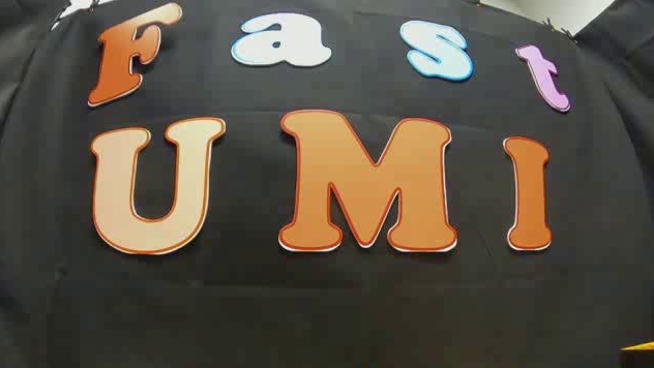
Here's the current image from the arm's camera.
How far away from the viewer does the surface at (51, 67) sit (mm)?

567 millimeters.

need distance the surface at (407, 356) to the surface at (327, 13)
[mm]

863 millimeters.

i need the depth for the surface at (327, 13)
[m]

0.705 meters.

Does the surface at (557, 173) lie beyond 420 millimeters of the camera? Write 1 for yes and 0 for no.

1

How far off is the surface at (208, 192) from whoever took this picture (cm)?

55.3 centimeters.

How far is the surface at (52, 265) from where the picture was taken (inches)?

18.2 inches.

